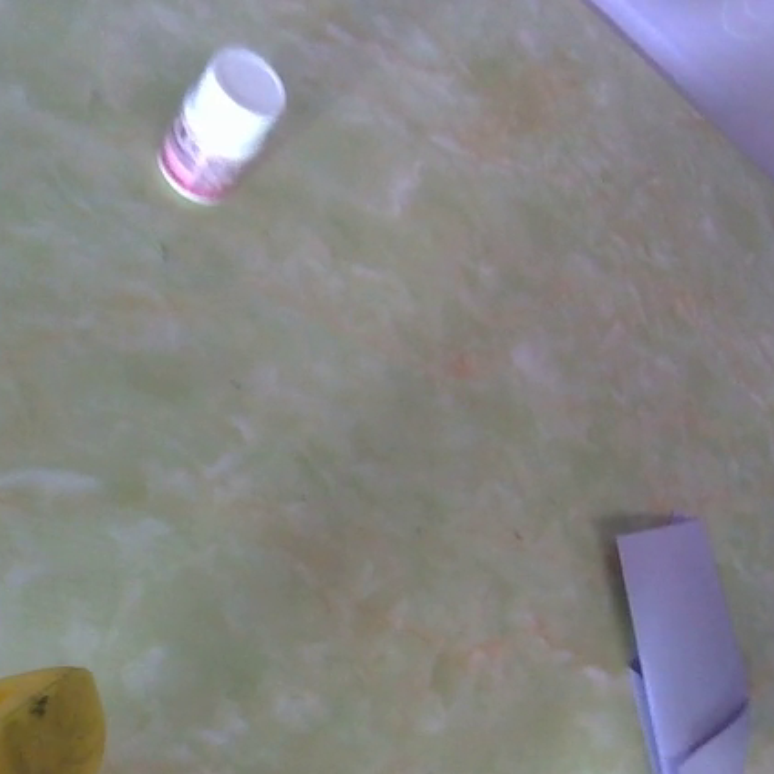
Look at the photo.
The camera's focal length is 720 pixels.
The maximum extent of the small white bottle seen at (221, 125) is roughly 2.2 in.
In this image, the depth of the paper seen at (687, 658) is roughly 13.8 in.
